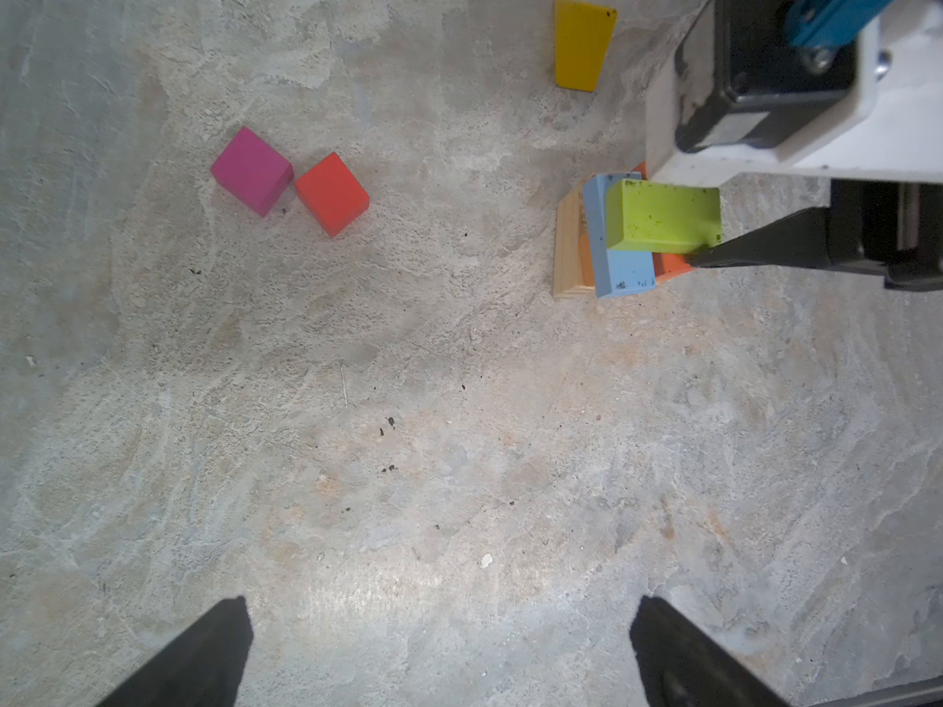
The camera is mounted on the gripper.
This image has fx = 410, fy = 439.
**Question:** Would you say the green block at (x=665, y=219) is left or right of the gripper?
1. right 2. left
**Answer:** 1. right

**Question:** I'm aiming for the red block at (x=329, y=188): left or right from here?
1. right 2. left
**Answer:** 2. left

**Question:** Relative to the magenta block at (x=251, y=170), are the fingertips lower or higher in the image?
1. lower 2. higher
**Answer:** 1. lower

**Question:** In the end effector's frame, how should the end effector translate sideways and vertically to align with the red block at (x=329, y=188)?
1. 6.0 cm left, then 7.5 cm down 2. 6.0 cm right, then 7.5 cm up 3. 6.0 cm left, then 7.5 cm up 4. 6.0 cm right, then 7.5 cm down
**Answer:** 3. 6.0 cm left, then 7.5 cm up

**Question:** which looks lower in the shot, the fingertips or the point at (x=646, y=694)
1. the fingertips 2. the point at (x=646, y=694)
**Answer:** 2. the point at (x=646, y=694)

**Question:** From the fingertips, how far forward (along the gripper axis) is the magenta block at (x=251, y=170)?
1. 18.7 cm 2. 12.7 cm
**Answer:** 1. 18.7 cm

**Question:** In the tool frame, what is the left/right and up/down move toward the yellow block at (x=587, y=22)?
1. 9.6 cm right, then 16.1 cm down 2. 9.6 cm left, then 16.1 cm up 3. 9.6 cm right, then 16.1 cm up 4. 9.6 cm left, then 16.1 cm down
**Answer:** 3. 9.6 cm right, then 16.1 cm up

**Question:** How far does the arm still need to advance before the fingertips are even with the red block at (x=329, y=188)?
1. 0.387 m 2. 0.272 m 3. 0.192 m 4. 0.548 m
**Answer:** 3. 0.192 m

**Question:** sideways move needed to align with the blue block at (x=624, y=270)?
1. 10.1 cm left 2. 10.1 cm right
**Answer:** 2. 10.1 cm right

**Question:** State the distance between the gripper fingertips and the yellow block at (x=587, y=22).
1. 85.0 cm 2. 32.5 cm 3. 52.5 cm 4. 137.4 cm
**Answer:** 2. 32.5 cm

